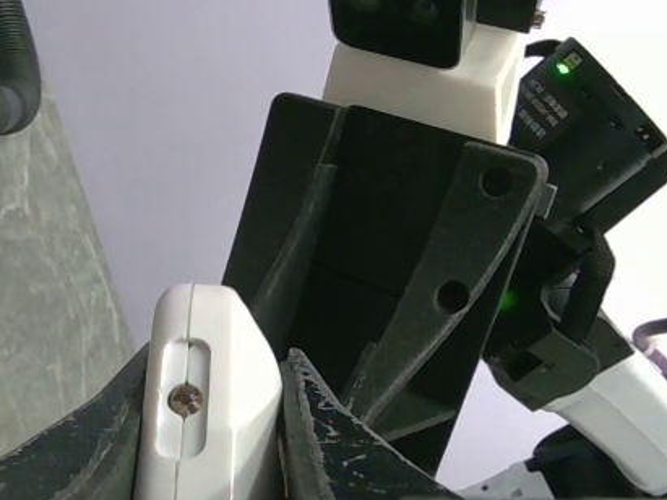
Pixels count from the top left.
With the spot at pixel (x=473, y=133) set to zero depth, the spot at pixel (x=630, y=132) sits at 4.8 centimetres.
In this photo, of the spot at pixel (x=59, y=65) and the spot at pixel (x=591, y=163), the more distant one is the spot at pixel (x=59, y=65).
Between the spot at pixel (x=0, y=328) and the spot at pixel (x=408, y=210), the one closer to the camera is the spot at pixel (x=408, y=210).
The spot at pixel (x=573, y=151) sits 26.6 centimetres from the camera.
